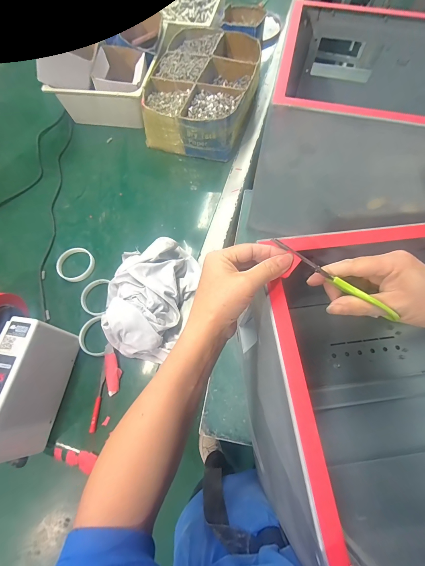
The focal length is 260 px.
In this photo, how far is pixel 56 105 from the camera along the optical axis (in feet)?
2.771

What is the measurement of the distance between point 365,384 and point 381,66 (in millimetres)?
662

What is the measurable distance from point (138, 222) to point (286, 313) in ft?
1.704

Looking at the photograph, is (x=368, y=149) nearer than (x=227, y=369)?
Yes

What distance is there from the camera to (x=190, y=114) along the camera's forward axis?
26.43 inches

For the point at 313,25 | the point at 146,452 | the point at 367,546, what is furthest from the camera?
the point at 313,25

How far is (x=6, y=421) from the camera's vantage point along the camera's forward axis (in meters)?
0.471

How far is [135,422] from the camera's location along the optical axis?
213mm

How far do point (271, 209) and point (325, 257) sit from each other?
250 mm

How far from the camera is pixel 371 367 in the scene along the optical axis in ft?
1.733

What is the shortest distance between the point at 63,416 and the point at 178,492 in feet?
2.375

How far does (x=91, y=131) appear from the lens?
804mm

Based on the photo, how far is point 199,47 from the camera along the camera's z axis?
2.630 ft

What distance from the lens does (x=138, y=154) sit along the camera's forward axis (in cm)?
75.6

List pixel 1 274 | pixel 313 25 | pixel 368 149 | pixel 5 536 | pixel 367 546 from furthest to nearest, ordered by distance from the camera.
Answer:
pixel 5 536 → pixel 1 274 → pixel 313 25 → pixel 368 149 → pixel 367 546

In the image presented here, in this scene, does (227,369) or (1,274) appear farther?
(1,274)

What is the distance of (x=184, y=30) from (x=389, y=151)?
0.803 meters

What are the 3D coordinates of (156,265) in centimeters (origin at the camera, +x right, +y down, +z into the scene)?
(-12.0, -3.6, 54.5)

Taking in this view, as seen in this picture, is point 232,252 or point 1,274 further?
point 1,274

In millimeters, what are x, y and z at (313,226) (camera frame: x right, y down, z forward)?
(228, -127, 576)

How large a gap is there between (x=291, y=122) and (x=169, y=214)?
1.202ft

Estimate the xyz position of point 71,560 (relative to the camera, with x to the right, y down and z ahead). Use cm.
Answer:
(-10.2, 20.1, 18.5)

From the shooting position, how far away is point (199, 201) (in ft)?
2.220
